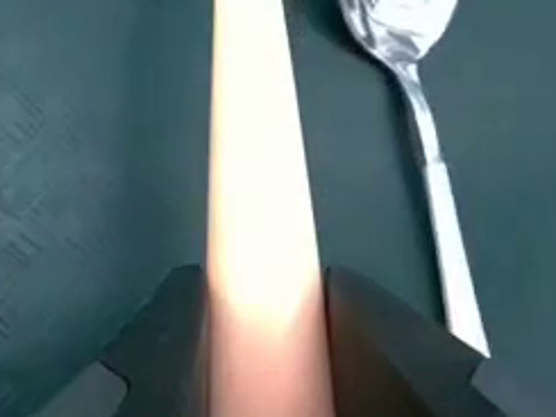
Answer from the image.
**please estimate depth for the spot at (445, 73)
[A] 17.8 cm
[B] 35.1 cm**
A

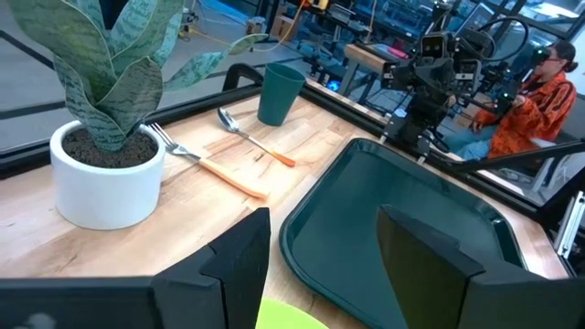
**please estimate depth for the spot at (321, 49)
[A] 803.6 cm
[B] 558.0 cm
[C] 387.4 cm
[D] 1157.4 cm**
C

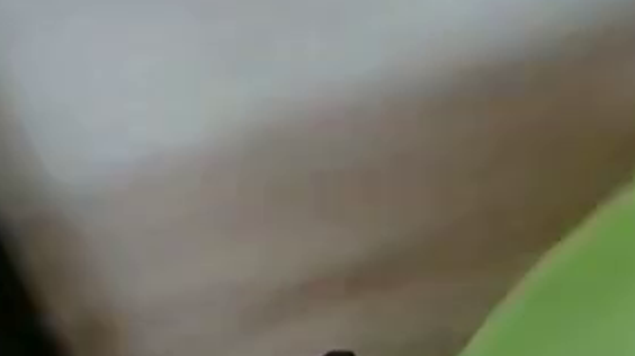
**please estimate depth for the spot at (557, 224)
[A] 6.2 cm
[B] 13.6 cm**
B

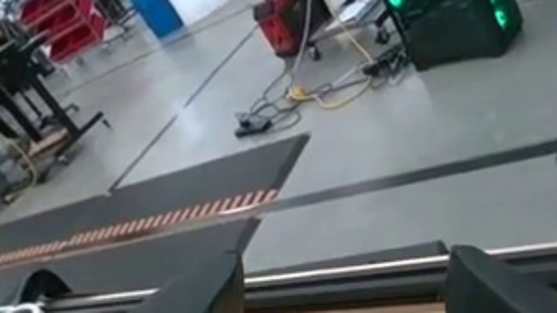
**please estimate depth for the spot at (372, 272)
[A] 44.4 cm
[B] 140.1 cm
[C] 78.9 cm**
A

